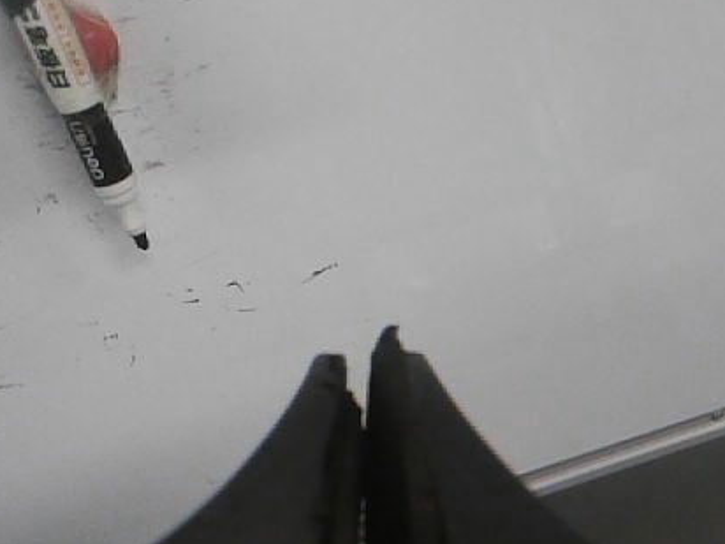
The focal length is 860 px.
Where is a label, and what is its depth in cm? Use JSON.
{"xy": [44, 27], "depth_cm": 26.8}
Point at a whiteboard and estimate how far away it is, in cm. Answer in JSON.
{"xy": [565, 106], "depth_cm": 34.8}
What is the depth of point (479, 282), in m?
0.38
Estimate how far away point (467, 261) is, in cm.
37.2
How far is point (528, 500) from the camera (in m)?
0.08
